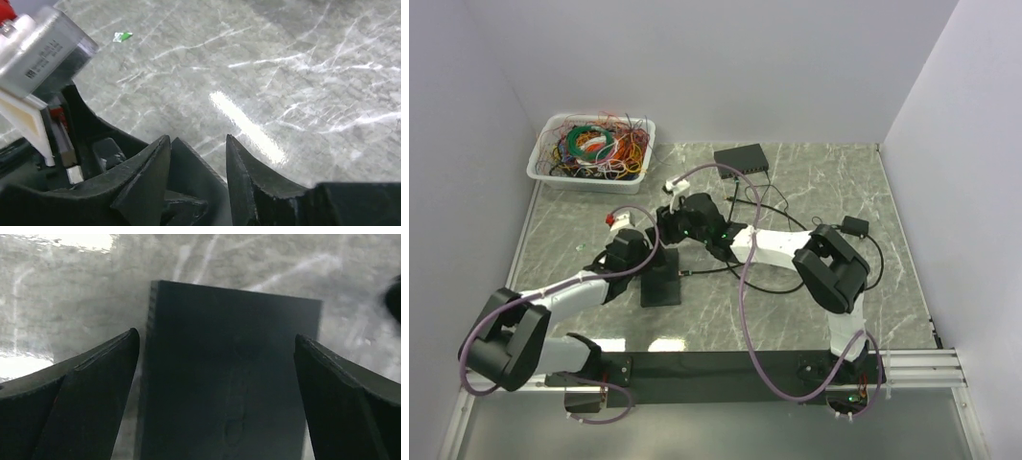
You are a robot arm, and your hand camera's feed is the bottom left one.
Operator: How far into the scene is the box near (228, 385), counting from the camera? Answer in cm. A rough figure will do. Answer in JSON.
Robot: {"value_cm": 16}
